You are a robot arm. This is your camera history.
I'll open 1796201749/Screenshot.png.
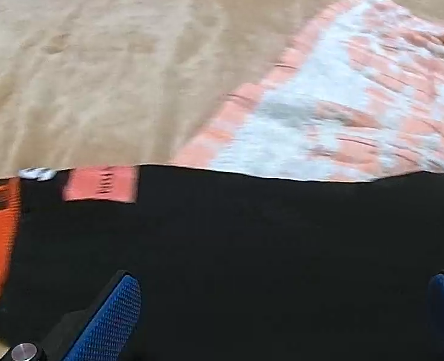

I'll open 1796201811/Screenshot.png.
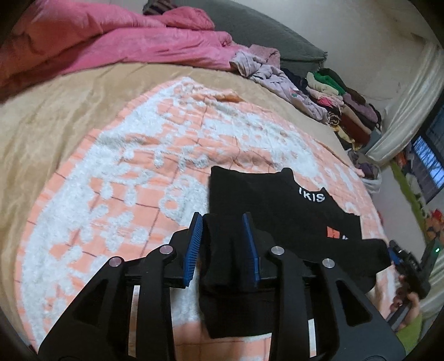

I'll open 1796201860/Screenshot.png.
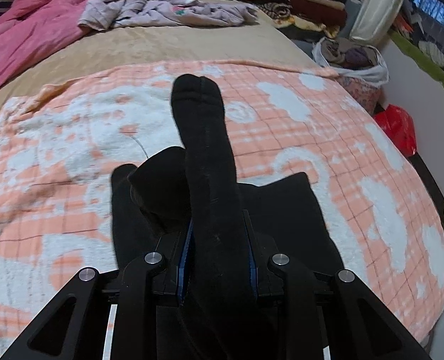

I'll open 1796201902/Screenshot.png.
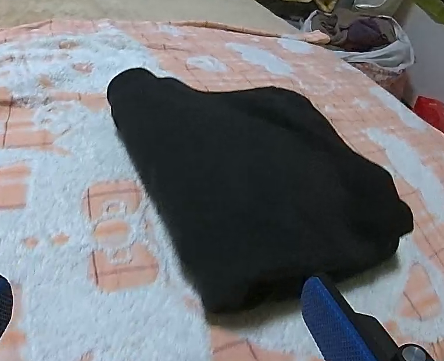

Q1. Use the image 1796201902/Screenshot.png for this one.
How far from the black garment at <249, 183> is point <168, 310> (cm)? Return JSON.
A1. {"estimate_cm": 9.7}

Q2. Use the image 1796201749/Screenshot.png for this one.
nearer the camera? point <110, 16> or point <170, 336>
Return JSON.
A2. {"estimate": "point <170, 336>"}

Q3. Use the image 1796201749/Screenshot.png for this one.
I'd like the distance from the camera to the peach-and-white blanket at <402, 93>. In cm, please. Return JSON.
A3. {"estimate_cm": 33.0}

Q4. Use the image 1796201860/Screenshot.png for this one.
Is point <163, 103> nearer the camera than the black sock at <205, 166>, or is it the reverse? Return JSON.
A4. {"estimate": "black sock at <205, 166>"}

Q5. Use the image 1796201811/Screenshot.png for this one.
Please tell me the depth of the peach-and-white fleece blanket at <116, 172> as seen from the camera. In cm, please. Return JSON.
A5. {"estimate_cm": 19.2}

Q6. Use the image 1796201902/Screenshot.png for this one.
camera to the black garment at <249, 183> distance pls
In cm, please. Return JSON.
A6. {"estimate_cm": 23.8}

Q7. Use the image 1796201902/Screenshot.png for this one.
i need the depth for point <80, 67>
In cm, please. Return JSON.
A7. {"estimate_cm": 42.0}

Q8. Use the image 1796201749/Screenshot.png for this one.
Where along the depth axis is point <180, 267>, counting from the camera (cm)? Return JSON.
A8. {"estimate_cm": 18.7}

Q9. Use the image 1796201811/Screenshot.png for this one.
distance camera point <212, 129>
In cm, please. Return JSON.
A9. {"estimate_cm": 33.4}

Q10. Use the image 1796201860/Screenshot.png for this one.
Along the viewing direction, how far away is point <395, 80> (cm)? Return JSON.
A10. {"estimate_cm": 112.9}

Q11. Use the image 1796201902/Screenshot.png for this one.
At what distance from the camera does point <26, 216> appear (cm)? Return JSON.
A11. {"estimate_cm": 23.9}

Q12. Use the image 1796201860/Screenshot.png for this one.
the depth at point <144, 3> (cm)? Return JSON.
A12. {"estimate_cm": 61.8}

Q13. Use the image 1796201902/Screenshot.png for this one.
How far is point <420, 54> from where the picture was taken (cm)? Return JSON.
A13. {"estimate_cm": 161.6}

